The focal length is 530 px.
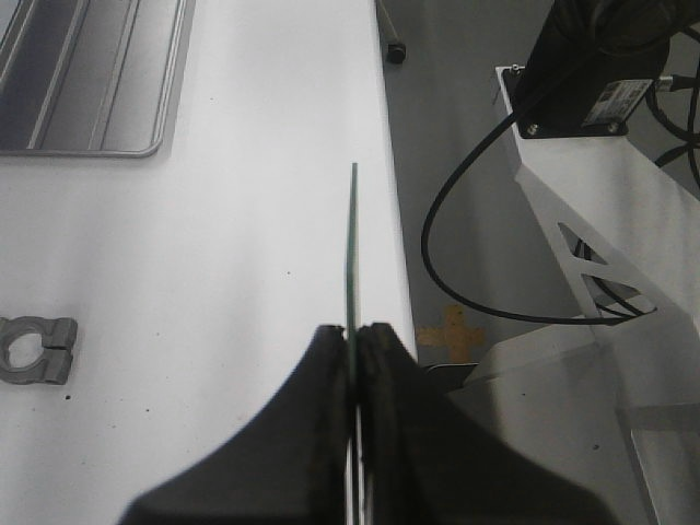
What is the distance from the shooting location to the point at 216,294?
0.36m

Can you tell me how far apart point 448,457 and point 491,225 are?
135.1 cm

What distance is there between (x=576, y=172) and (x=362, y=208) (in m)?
0.18

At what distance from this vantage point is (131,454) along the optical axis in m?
0.31

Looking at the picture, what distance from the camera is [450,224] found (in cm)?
136.9

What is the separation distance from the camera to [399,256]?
39.1cm

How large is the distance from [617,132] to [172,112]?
367 millimetres

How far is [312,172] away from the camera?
0.42 metres

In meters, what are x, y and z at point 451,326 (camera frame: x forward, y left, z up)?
(1.176, -0.220, -0.193)

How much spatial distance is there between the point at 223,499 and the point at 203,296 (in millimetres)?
318

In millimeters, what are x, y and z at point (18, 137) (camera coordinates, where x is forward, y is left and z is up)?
(416, 256, 78)

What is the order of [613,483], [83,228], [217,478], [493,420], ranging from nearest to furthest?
[217,478] → [83,228] → [613,483] → [493,420]

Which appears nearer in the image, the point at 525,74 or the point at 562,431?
the point at 525,74

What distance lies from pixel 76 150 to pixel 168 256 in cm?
12.1

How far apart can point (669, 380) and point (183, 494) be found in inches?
19.89

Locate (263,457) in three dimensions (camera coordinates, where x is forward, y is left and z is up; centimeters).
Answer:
(6.8, 1.1, -2.8)

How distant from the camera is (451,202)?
4.612 feet

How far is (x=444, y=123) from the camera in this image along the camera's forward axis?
1.55 meters

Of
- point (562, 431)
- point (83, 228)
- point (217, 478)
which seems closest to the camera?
point (217, 478)

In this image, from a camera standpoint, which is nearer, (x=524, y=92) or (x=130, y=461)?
(x=130, y=461)

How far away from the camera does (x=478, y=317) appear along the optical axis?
1.19m

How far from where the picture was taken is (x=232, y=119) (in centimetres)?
44.6

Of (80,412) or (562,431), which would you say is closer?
(80,412)
